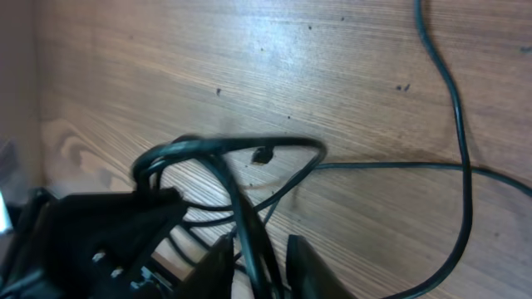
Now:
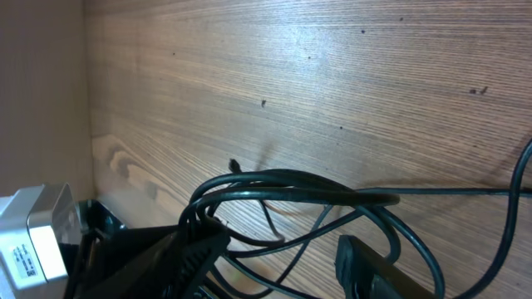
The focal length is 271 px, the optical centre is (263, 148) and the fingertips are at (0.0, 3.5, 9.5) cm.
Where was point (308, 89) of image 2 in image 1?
[260, 79]
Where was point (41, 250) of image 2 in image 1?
out of view
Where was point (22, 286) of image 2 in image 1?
out of view
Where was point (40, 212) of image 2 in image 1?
out of view
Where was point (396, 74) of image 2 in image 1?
[337, 69]
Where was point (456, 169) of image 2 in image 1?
[385, 157]
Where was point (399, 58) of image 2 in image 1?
[340, 55]
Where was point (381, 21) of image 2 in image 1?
[325, 19]
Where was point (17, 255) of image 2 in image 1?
out of view
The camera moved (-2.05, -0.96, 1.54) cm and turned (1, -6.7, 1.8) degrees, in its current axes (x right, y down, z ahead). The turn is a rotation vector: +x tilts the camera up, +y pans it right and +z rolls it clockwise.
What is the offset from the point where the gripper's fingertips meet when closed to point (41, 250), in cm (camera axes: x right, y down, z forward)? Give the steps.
Same point in image 1: out of view, so can't triangulate
Depth ≈ 13.3 cm
Right of the camera ≈ -11.1 cm
Down from the camera ≈ 5.1 cm
Offset = (right, down, depth) − fingertips = (-11.1, 5.1, 13.3) − (0.0, 3.5, 9.5) = (-11.1, 1.6, 3.8) cm
Between the fingers? no
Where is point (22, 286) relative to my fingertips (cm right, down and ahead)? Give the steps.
Same point in image 1: out of view, so can't triangulate
Depth ≈ 13.5 cm
Right of the camera = (x − centre x) × depth / focal length = (22 − 263) × 13.5 / 271 = -12.0 cm
Down from the camera = (y − centre y) × depth / focal length = (286 − 148) × 13.5 / 271 = 6.9 cm
Offset = (right, down, depth) − fingertips = (-12.0, 6.9, 13.5) − (0.0, 3.5, 9.5) = (-12.0, 3.4, 4.0) cm
Between the fingers? no
